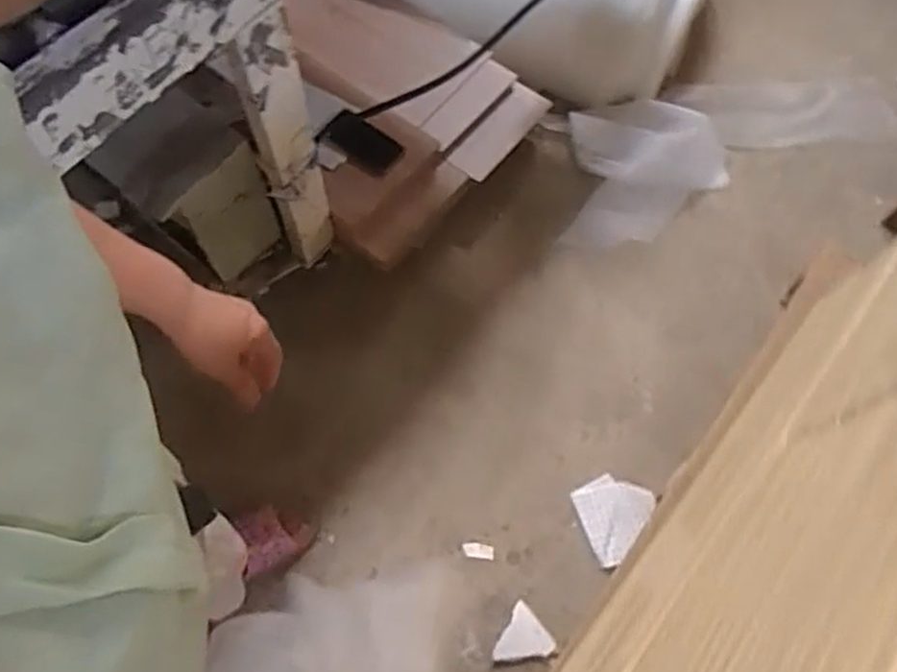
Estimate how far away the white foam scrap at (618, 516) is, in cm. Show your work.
Edge pixels: (581, 486), (619, 567)
True size across the view ≈ 15.2 cm
Size in pixels = √((619 − 581)² + (567 − 486)²) = 89 px
Focal length ≈ 750 px
Distance = focal length × true size ÷ size in pixels = 750 × 15.2 ÷ 89 = 128.1 cm
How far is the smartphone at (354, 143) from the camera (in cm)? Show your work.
Edge pixels: (326, 123), (396, 163)
True size across the view ≈ 15.3 cm
Size in pixels = √((396 − 326)² + (163 − 123)²) = 81 px
Distance = focal length × true size ÷ size in pixels = 750 × 15.3 ÷ 81 = 141.7 cm
